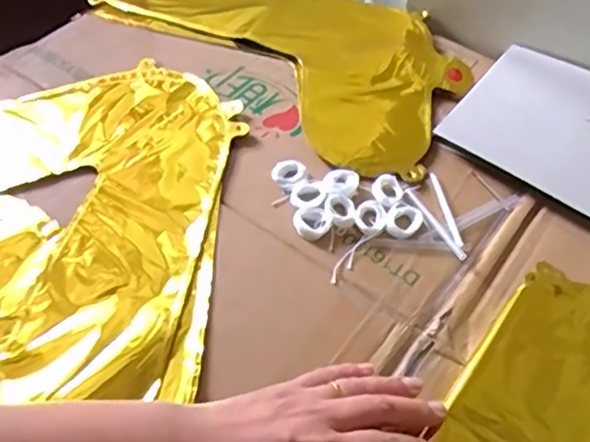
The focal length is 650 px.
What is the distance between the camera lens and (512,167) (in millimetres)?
551

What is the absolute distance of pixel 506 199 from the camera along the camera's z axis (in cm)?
53.4

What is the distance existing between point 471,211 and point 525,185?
0.06m

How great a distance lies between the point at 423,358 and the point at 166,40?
1.359 ft

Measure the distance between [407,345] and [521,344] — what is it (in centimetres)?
7.5

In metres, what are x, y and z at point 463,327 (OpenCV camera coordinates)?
(0.117, 0.074, 0.453)

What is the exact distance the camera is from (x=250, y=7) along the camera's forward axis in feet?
2.23

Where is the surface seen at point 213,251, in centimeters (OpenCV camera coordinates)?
(-6.1, 2.2, 48.0)

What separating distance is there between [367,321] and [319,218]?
0.306 feet

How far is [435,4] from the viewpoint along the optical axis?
0.69 metres

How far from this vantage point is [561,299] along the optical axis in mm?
459

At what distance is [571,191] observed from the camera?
53.4 centimetres

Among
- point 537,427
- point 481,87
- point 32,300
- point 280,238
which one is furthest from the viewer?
point 481,87

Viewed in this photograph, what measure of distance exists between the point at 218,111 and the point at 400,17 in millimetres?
255

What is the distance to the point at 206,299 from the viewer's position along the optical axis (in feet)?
1.49

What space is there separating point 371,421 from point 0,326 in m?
0.25

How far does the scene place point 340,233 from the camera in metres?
0.50

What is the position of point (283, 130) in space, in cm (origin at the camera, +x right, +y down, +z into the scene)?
(-1.1, -8.0, 57.3)

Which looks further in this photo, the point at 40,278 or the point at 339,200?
the point at 339,200

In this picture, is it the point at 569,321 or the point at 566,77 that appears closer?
the point at 569,321

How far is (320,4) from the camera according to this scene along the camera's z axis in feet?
2.31

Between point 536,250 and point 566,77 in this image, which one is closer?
point 536,250

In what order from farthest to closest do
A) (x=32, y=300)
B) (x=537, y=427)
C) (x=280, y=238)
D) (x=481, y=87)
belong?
(x=481, y=87), (x=280, y=238), (x=32, y=300), (x=537, y=427)
